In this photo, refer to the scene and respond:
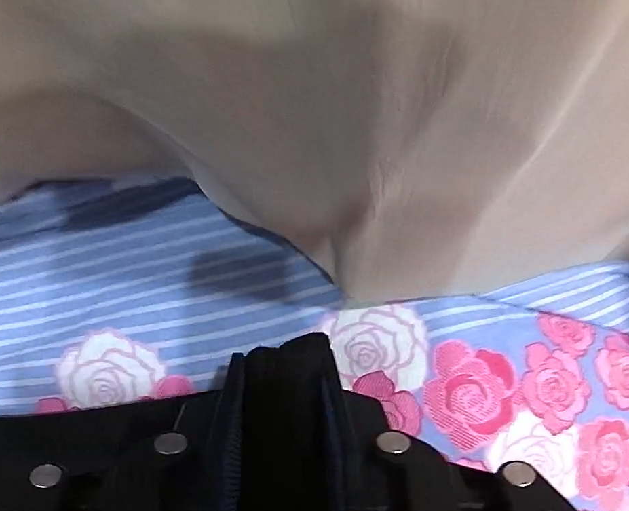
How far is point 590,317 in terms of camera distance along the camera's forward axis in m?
0.139

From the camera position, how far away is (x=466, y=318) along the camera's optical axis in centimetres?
13.6

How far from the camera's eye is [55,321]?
12.9 cm

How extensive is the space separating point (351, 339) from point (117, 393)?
0.261 feet

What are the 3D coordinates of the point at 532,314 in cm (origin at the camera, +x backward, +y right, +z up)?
(-13.8, 8.1, -2.1)

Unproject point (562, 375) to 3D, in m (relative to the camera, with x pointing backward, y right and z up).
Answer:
(-0.129, 0.092, -0.043)

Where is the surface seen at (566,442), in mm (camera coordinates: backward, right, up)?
(-119, 92, -66)

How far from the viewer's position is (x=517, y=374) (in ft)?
0.424

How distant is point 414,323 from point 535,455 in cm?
6.5

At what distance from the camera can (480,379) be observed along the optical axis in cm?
12.8

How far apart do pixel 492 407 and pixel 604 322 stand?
2.52 inches

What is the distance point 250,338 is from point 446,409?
6.8 cm

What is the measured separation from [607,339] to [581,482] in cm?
5.7

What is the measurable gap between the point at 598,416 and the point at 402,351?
0.086 metres

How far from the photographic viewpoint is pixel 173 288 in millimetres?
135

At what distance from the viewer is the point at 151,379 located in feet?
0.409

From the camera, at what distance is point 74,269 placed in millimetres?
135

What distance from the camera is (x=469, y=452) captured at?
0.390ft
